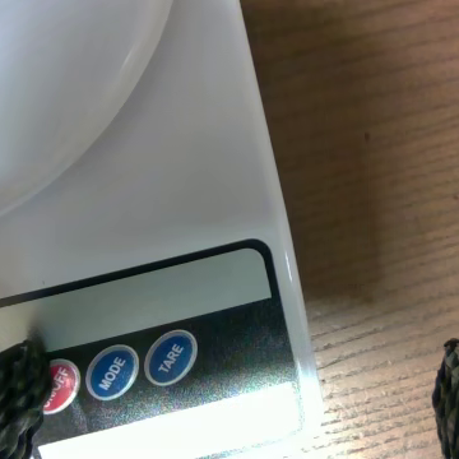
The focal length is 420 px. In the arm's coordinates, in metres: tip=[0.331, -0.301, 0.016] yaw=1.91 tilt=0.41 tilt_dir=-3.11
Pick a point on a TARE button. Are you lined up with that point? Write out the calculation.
TARE button: at (172, 352)
Where the gripper would land: (239, 367)
Error right in the image ≈ -0.015 m
Error up in the image ≈ 0.004 m
Image right, in the arm's axes = (cos(yaw), sin(yaw)) = (cos(1.91), sin(1.91)) = (-0.333, 0.943)
Image up, in the arm's axes = (-sin(yaw), cos(yaw)) = (-0.943, -0.333)
Move = error right × image right + error up × image up = -0.015 × (-0.333, 0.943) + 0.004 × (-0.943, -0.333) = (0.001, -0.015) m
Goal = tip + move = (0.331, -0.301) + (0.001, -0.015) = (0.332, -0.316) m
Distance to move = √(0.001² + (-0.015)²) = 0.015 m
Lined up (within 0.02 m)? 0.015 < 0.02, so yes
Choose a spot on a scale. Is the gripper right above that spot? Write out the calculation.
Scale: at (135, 267)
Where the gripper would land: (239, 367)
Error right in the image ≈ -0.024 m
Error up in the image ≈ 0.025 m
Image right, in the arm's axes = (cos(yaw), sin(yaw)) = (cos(1.91), sin(1.91)) = (-0.333, 0.943)
Image up, in the arm's axes = (-sin(yaw), cos(yaw)) = (-0.943, -0.333)
Move = error right × image right + error up × image up = -0.024 × (-0.333, 0.943) + 0.025 × (-0.943, -0.333) = (-0.016, -0.031) m
Goal = tip + move = (0.331, -0.301) + (-0.016, -0.031) = (0.315, -0.332) m
Distance to move = √((-0.016)² + (-0.031)²) = 0.035 m
Lined up (within 0.02 m)? 0.035 ≥ 0.02, so no
